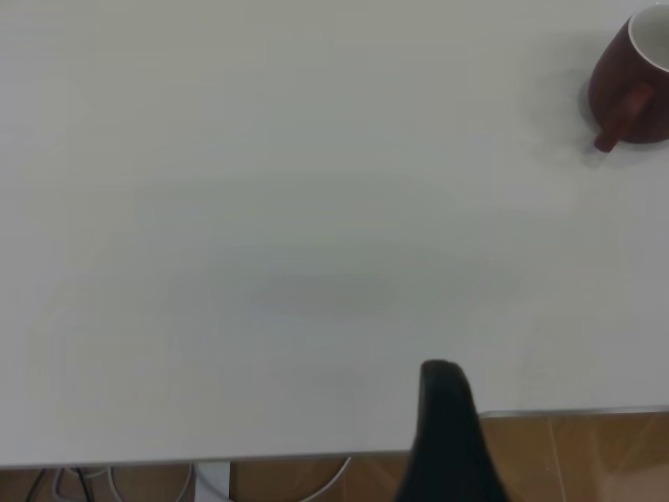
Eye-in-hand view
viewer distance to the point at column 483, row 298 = 19.4 inches
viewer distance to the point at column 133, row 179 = 21.1 inches
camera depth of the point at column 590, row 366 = 18.6 inches
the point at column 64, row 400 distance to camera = 18.1 inches
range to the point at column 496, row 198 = 20.9 inches
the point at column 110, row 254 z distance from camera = 19.9 inches
